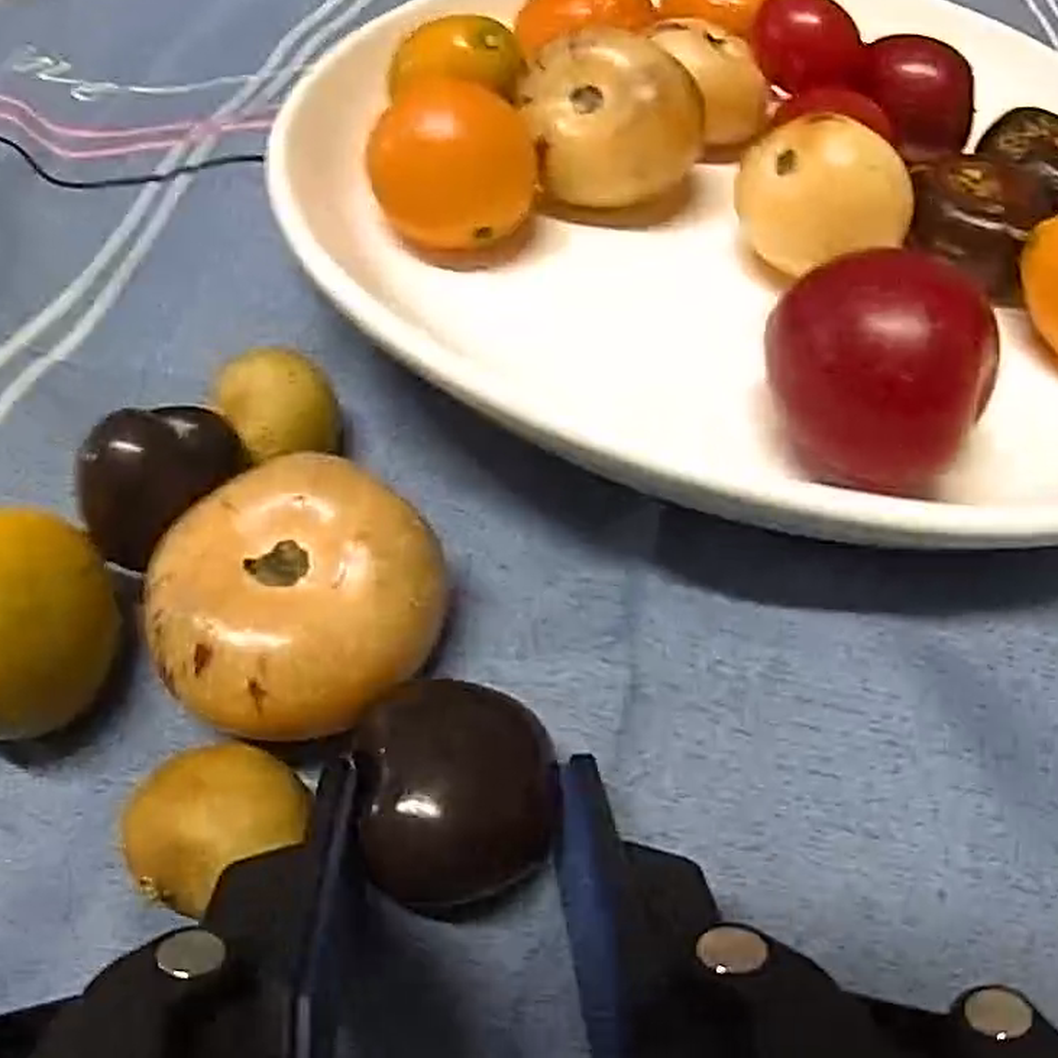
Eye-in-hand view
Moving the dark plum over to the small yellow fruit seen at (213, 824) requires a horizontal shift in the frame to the left.
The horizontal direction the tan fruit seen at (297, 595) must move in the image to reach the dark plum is right.
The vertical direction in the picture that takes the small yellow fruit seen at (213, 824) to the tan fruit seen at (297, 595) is up.
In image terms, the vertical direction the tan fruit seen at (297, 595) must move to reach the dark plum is down.
